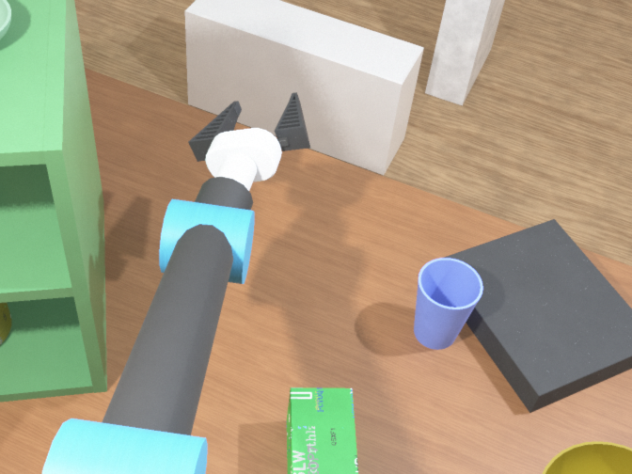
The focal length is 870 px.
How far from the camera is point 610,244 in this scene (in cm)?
236.8

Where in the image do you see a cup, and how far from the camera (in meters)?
[447,291], 1.123 meters

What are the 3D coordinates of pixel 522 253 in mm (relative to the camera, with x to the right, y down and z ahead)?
(281, 22, 1188)

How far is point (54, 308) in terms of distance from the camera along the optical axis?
1.098 m

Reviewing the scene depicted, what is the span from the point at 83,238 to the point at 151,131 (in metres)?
0.495

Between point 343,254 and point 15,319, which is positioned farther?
point 343,254

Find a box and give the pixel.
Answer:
(551, 316)

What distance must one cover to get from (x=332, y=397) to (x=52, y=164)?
1.349ft

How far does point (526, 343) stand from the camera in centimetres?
109.0

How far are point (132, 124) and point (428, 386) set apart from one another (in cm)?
61.7

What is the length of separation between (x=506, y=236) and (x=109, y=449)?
0.811 metres

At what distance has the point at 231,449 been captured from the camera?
1009 mm

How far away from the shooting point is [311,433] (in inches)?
37.24

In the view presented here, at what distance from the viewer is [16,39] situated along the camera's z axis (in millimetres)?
838

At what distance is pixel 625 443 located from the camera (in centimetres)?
105.7

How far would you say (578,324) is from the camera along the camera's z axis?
1116 mm

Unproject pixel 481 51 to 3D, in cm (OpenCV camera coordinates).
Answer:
(50.6, -56.6, 266.1)
